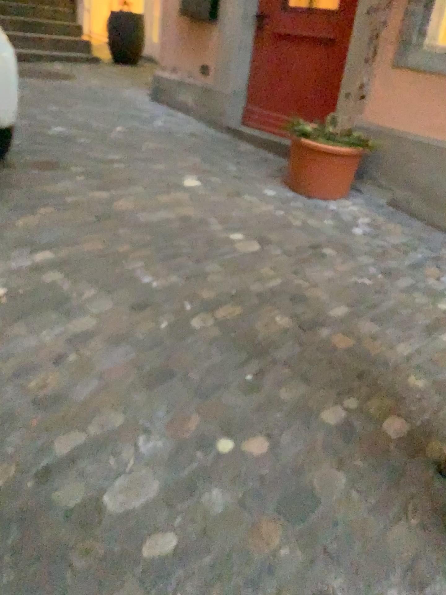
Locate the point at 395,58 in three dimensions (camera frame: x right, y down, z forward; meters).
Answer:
(1.10, -1.48, 3.18)

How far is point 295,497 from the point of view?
1.35 meters

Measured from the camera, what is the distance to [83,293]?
201 cm

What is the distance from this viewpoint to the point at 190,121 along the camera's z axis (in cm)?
466

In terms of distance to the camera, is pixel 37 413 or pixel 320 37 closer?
pixel 37 413

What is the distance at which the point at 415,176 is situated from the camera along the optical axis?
10.6ft

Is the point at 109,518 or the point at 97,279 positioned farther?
the point at 97,279

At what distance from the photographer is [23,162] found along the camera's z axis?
10.2 ft

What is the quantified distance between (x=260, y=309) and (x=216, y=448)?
2.56 ft

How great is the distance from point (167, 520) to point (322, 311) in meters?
1.19

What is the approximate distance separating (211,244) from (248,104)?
2.34 m

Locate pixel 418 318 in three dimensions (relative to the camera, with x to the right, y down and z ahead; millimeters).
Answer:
(883, 123, 2250)

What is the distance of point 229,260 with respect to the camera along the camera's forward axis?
2.44 meters

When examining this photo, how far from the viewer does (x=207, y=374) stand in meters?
1.71

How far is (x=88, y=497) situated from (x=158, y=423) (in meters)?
0.31

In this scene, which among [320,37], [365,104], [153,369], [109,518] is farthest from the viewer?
[320,37]

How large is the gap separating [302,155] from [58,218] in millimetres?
1628

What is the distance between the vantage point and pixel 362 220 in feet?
10.4

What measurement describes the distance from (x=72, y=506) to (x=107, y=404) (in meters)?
0.35

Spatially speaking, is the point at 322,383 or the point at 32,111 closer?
the point at 322,383

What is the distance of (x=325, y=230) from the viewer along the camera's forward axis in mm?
2945

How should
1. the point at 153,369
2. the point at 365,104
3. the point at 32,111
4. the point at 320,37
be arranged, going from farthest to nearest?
the point at 32,111 → the point at 320,37 → the point at 365,104 → the point at 153,369

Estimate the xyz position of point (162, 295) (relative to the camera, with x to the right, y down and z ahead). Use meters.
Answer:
(-0.25, 0.02, 2.08)
